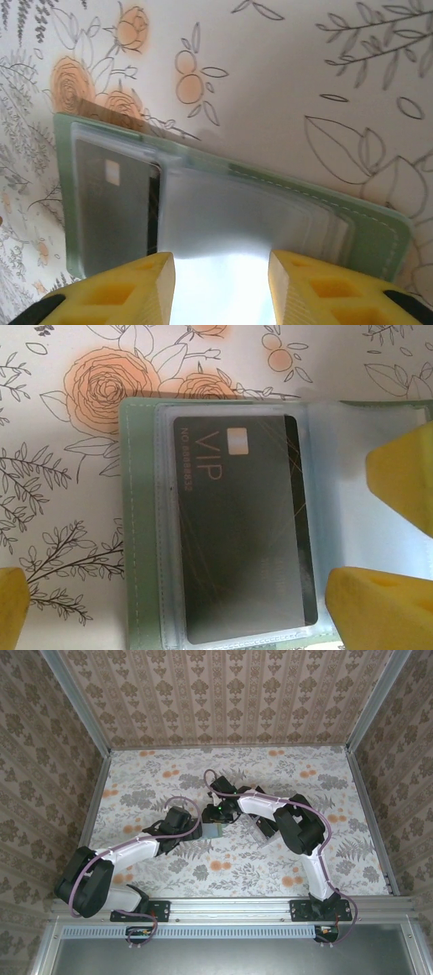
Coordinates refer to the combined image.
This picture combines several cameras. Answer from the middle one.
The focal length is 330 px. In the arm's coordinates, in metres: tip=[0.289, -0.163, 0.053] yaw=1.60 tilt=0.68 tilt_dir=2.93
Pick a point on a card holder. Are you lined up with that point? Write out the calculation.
Card holder: pixel (137, 535)
Going straight down, the gripper lands at: (174, 568)
Error right in the picture ≈ -0.015 m
Error up in the picture ≈ 0.012 m
Picture right, in the arm's axes = (cos(yaw), sin(yaw)) = (cos(1.60), sin(1.60)) = (-0.029, 1.000)
Picture up, in the arm's axes = (-sin(yaw), cos(yaw)) = (-1.000, -0.029)
Move = error right * picture right + error up * picture up = -0.015 * (-0.029, 1.000) + 0.012 * (-1.000, -0.029) = (-0.012, -0.015) m
Target = tip + move = (0.289, -0.163) + (-0.012, -0.015) = (0.277, -0.178) m
Distance to move = sqrt((-0.012)^2 + (-0.015)^2) = 0.019 m
Lined up (within 0.02 m)? 0.019 < 0.02, so yes
